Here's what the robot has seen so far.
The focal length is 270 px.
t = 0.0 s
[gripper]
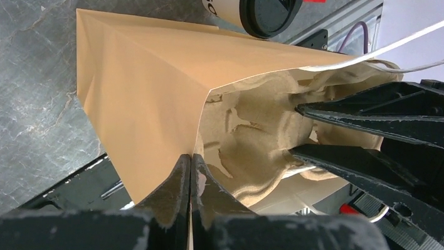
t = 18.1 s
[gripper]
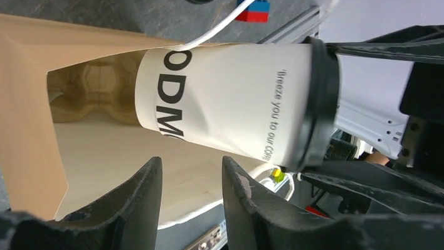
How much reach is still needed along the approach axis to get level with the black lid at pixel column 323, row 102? 1.7cm
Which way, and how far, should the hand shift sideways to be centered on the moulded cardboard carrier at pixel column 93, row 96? Left: 11.7cm
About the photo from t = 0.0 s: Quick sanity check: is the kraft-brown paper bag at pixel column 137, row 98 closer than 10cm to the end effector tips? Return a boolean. True
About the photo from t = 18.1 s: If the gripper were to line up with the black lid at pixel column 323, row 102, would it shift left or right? Right
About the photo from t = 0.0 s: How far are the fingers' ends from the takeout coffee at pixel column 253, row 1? 22.5cm
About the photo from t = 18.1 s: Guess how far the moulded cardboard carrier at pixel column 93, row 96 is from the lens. 32.3cm
